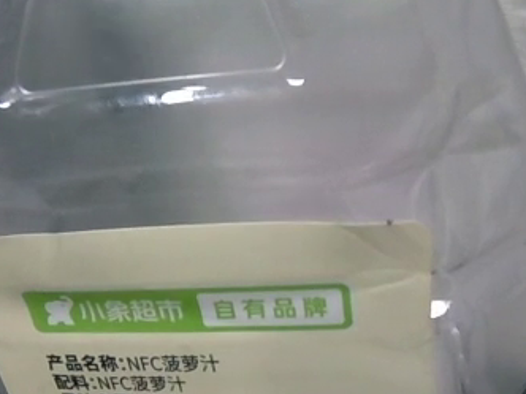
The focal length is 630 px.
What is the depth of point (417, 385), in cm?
6.4
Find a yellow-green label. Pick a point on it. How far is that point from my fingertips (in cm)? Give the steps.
Where the fingertips would meet: pixel (309, 355), depth ≈ 14.9 cm
Yellow-green label: pixel (317, 306), depth ≈ 6.0 cm
Ahead = object depth - fingertip depth = 6.0 - 14.9 = -8.9 cm
Right of the fingertips ≈ 0.4 cm
Down from the fingertips ≈ -1.6 cm
Total distance = √(ahead² + right² + down²) = √((-8.9)² + 0.4² + (-1.6)²) = 9.1 cm
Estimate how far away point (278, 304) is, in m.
0.060
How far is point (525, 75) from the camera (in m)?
0.313
